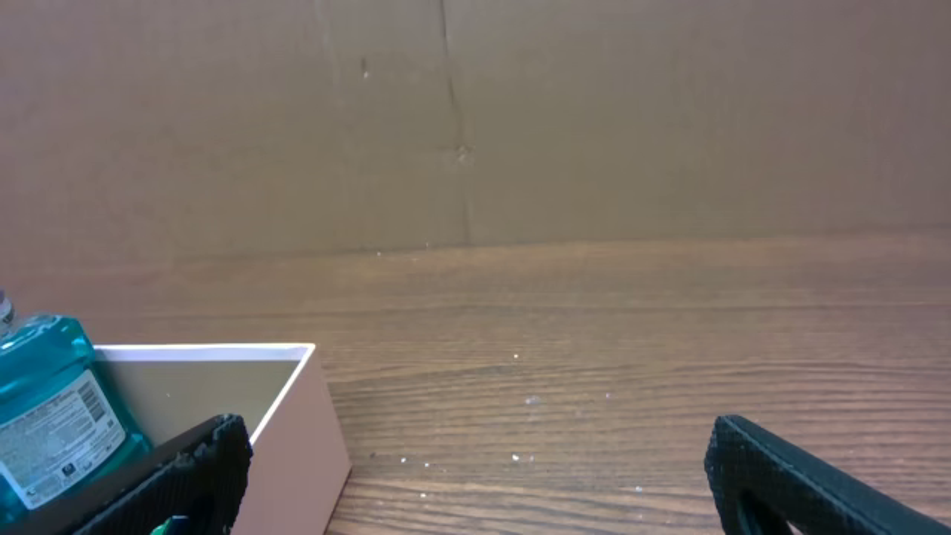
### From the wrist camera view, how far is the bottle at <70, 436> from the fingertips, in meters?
It's 0.303 meters.

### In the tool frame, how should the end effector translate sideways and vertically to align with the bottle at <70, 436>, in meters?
Move 0.234 meters left and 0.134 meters down.

